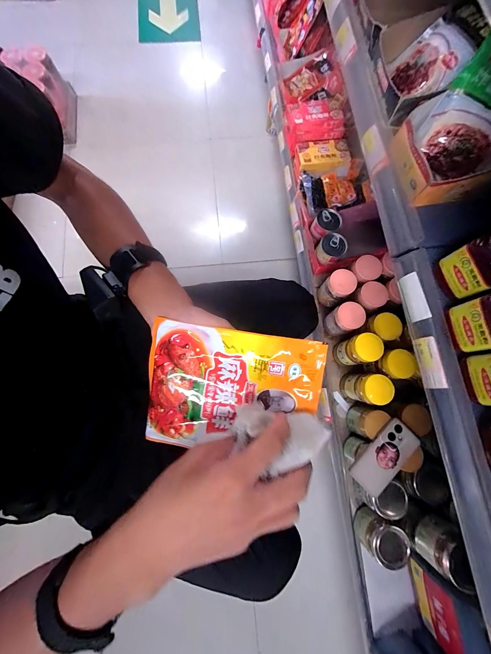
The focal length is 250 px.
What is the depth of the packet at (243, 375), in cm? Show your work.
Opposite edges: (149, 382), (323, 382)
Physical size across the view ≈ 18.2 cm
Apparent size = 323 - 149 = 174 px
Depth = focal length × physical size / apparent size = 250 × 18.2 / 174 = 26.1 cm
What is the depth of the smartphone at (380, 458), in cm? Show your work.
Opposite edges: (408, 429), (360, 486)
Physical size across the view ≈ 16.8 cm
Apparent size = √((408 - 360)² + (486 - 429)²) = 75 px
Depth = focal length × physical size / apparent size = 250 × 16.8 / 75 = 56.0 cm
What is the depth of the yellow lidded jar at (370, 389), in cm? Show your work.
Opposite edges: (339, 384), (395, 392)
Physical size across the view ≈ 13.7 cm
Apparent size = √((395 - 339)² + (392 - 384)²) = 57 px
Depth = focal length × physical size / apparent size = 250 × 13.7 / 57 = 60.1 cm
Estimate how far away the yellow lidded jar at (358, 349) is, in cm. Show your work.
Opposite edges: (334, 358), (383, 343)
Physical size across the view ≈ 13.1 cm
Apparent size = √((383 - 334)² + (358 - 343)²) = 51 px
Depth = focal length × physical size / apparent size = 250 × 13.1 / 51 = 64.2 cm
